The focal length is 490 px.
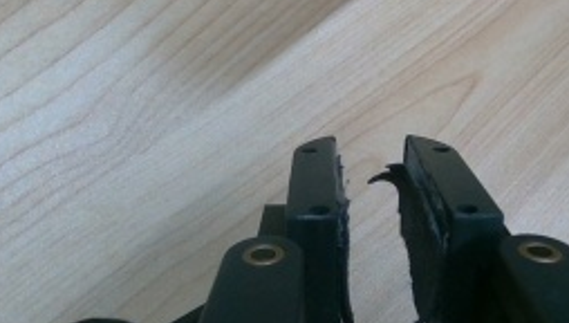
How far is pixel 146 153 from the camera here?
0.479 ft

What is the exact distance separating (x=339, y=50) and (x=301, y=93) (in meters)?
0.02

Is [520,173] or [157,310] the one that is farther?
[520,173]

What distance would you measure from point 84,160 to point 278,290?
0.320 feet

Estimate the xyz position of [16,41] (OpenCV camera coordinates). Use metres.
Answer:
(-0.078, -0.035, 0.152)

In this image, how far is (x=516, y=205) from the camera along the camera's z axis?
0.15 meters

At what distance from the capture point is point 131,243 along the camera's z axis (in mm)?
138

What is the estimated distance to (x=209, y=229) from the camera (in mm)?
141

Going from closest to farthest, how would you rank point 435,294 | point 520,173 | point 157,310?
1. point 435,294
2. point 157,310
3. point 520,173

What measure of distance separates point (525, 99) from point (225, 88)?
104 millimetres

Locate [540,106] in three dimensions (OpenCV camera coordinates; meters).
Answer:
(0.091, -0.020, 0.165)

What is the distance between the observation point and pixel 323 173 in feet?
0.30

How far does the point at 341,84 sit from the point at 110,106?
7.1 centimetres

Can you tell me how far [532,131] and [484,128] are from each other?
0.059ft

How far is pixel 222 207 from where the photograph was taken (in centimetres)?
14.3

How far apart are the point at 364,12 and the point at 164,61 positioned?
69 millimetres

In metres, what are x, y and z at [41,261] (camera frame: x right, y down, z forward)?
(-0.064, 0.027, 0.134)

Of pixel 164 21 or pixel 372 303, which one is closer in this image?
pixel 372 303

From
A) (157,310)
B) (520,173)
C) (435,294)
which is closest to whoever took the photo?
(435,294)

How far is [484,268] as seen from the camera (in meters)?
0.08

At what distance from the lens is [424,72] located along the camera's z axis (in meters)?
0.16

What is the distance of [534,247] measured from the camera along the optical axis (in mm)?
71

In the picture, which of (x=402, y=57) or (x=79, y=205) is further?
(x=402, y=57)
